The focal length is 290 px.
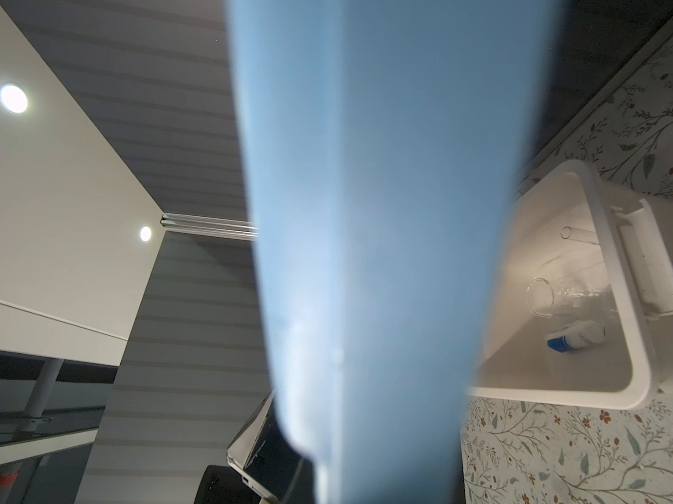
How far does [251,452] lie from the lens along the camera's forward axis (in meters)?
0.078

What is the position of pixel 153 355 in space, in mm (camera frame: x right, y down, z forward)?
(-491, 261, 828)

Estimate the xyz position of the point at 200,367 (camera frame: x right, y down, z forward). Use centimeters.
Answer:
(-36.9, 29.6, 82.9)

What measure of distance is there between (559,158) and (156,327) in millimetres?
1042

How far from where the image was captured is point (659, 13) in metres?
0.378

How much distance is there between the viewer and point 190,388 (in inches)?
31.83

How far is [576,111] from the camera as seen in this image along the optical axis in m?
0.522

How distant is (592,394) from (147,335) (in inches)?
37.82

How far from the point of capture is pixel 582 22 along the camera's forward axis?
0.397 meters

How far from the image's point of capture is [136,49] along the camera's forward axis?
1.618 feet

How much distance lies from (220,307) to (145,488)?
419 mm

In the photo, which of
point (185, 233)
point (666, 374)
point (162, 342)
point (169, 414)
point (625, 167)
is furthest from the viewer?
point (185, 233)

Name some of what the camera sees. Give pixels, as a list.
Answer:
- clear beaker (544, 298)
- clear tube (577, 234)

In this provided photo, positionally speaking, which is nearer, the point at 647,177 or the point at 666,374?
the point at 666,374

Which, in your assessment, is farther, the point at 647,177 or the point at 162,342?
the point at 162,342

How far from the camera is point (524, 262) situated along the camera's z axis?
522 millimetres

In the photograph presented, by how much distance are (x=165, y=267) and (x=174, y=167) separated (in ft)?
1.024

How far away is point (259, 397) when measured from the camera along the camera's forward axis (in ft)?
2.681
